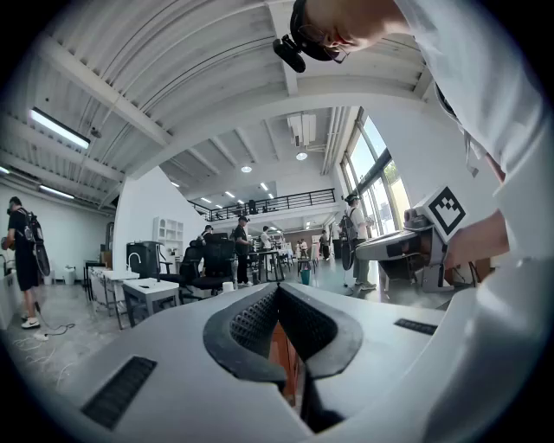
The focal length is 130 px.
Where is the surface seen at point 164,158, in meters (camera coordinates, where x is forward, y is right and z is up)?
(1.714, -1.978, 1.081)

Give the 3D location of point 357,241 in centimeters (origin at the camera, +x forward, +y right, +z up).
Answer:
(198.7, 134.9, -35.6)

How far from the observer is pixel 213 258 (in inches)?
81.41

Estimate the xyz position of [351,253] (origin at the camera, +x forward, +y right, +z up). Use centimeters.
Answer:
(199.4, 124.5, -54.6)

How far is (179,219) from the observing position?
402.6 cm

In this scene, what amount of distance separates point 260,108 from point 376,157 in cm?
379.3

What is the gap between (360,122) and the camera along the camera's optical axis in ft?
11.393

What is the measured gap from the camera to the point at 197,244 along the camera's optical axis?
235.0cm

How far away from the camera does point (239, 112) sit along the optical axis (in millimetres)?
1332

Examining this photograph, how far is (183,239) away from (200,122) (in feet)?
13.213

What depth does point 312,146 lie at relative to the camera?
5976 millimetres

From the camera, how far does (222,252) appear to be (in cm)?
214.3

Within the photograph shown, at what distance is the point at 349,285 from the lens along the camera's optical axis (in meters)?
2.189

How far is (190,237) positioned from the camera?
4403 mm
